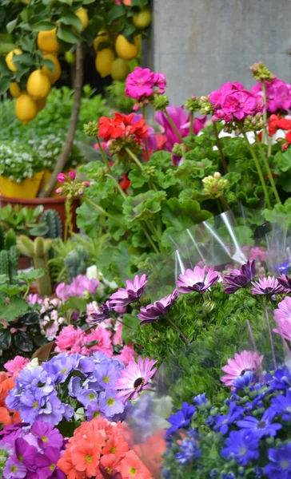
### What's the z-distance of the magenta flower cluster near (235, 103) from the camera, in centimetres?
156.0 cm

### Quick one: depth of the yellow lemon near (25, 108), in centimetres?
245.2 cm

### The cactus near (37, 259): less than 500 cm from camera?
yes

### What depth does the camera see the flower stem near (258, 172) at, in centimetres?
166.4 cm

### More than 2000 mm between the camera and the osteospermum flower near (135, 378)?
no

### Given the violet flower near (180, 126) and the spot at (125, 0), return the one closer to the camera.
the violet flower near (180, 126)

